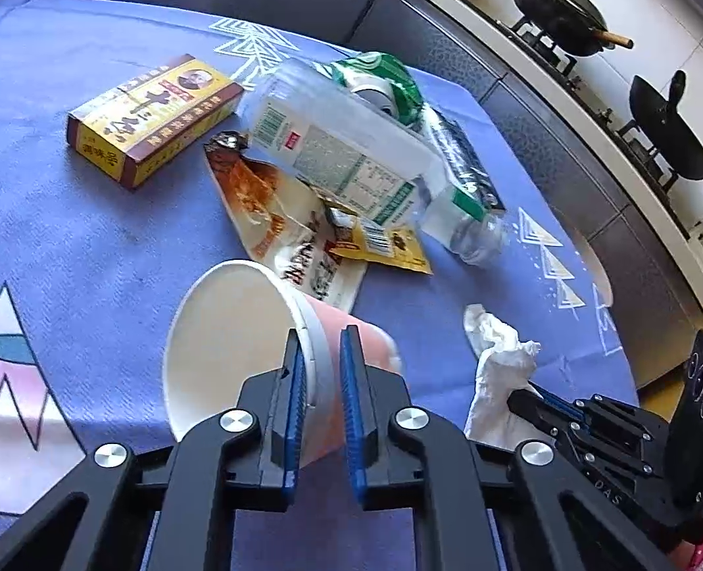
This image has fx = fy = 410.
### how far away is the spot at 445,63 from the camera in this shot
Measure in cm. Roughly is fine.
80 cm

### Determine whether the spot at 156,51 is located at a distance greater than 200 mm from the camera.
Yes

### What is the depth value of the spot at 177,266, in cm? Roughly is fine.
20 cm

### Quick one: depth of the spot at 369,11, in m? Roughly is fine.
0.85 m

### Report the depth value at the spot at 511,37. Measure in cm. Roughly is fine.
74 cm

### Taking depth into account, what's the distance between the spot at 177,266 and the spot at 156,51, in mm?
220 mm

